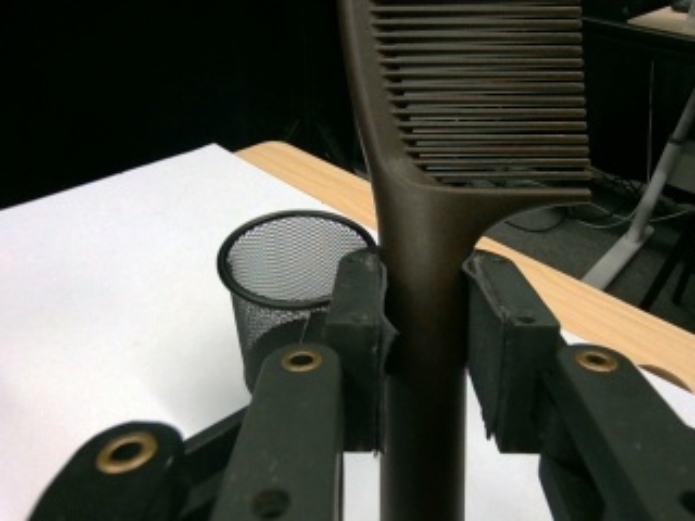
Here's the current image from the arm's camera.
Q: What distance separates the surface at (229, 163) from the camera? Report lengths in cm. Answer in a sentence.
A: The surface at (229, 163) is at a depth of 56.6 centimeters.
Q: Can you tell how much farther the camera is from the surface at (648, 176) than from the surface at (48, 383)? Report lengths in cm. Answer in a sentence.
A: Compared with the surface at (48, 383), the surface at (648, 176) is farther from the lens by 125.5 centimeters.
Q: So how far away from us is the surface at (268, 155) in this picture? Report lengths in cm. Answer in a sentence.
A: From where the picture was taken, the surface at (268, 155) is about 62.3 centimeters away.
